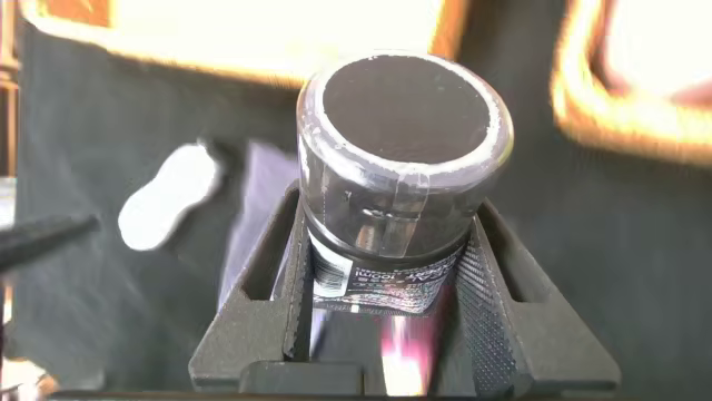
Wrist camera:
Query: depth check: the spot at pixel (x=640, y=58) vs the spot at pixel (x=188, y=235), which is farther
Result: spot at pixel (x=188, y=235)
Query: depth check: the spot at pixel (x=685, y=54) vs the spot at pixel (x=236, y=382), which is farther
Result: spot at pixel (x=685, y=54)
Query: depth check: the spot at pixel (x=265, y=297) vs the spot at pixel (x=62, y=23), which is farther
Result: spot at pixel (x=62, y=23)
